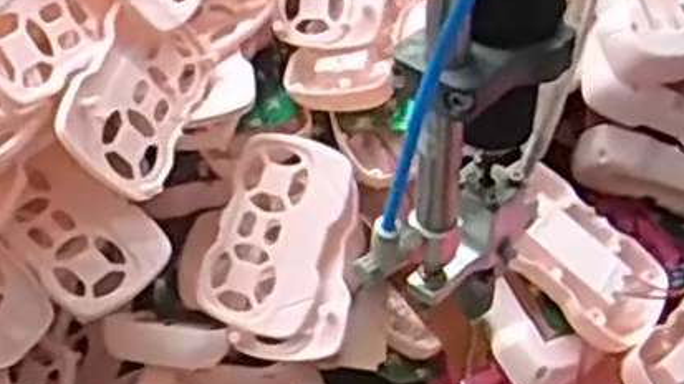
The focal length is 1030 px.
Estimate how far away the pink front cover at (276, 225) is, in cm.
45.7
